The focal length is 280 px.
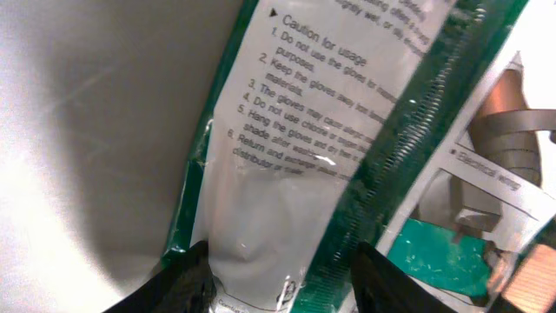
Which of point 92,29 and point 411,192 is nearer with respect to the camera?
point 92,29

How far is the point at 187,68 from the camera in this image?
8.3 cm

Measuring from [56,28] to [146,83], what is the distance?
0.024m

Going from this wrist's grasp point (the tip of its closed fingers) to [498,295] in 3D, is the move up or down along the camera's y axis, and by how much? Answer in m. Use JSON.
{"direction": "down", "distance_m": 0.019}

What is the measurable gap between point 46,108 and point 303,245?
3.25 inches

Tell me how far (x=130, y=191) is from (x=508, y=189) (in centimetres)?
12.8

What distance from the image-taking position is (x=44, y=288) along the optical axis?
0.291 ft

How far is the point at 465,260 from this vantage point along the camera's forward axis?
104 mm

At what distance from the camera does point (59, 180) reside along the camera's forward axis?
8.2 centimetres

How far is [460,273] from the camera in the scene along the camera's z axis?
4.11 inches

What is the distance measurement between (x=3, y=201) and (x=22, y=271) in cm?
2.4

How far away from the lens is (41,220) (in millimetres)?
83

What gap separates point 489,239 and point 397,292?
0.214 ft

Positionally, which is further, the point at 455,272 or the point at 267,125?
the point at 455,272

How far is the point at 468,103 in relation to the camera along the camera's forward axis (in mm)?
88

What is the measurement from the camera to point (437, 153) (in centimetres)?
9.1

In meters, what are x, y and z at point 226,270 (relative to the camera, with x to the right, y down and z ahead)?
(-0.017, 0.035, 0.086)

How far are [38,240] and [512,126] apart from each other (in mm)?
153

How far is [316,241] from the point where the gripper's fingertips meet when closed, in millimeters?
16

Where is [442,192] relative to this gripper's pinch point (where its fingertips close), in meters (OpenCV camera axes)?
(0.057, -0.021, 0.002)

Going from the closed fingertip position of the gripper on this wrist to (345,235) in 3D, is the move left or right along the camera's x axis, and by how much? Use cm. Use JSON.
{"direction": "right", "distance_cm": 2.2}

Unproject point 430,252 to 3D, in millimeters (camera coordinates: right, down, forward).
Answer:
(54, 34, 101)

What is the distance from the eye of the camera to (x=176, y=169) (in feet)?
0.292

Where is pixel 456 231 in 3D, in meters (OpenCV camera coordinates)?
(0.063, 0.027, 0.101)
